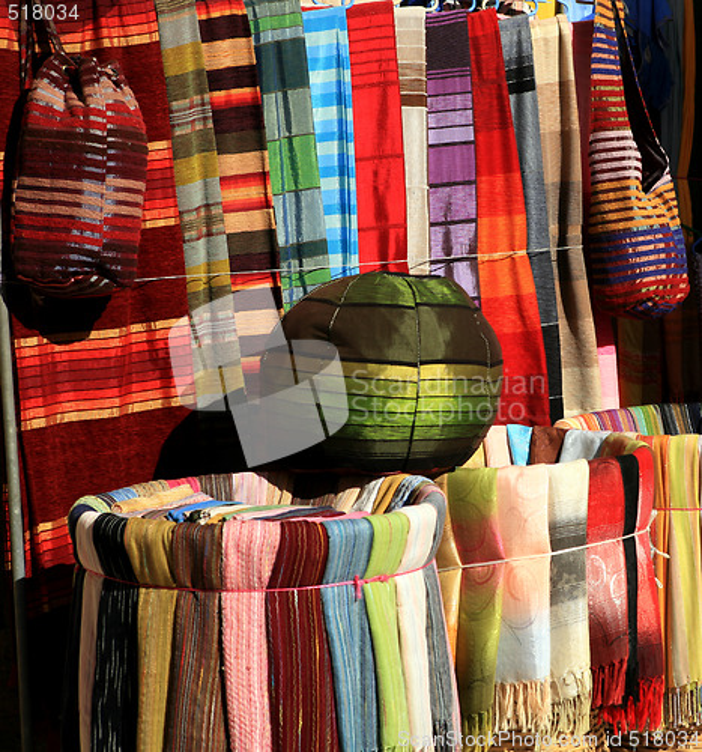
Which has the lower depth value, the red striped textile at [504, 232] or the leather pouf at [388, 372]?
the leather pouf
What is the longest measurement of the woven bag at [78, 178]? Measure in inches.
approx. 22.8 in
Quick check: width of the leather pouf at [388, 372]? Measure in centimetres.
approx. 43.2 cm
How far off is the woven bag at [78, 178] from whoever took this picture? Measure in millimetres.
approx. 2854 mm
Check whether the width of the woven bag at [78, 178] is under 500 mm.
yes
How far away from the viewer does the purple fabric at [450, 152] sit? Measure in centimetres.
approx. 340.7 cm
